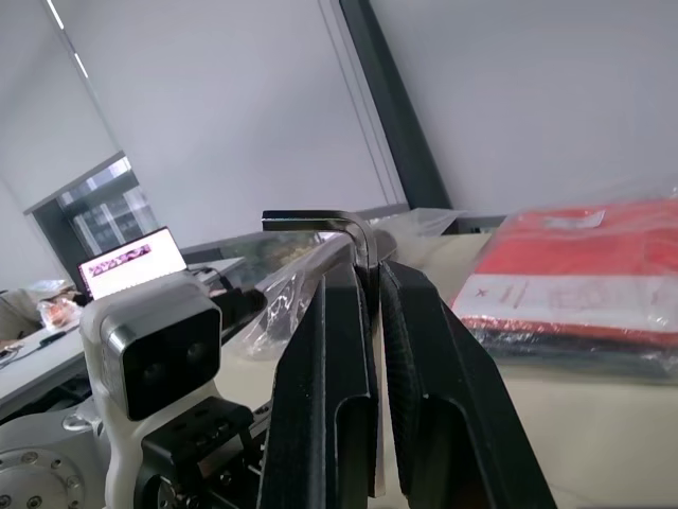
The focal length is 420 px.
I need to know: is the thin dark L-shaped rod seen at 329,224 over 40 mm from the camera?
yes
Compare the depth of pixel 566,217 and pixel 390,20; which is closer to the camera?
Pixel 566,217, it seems.
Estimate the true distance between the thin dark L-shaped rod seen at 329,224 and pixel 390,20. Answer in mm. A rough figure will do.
The distance is about 844 mm.
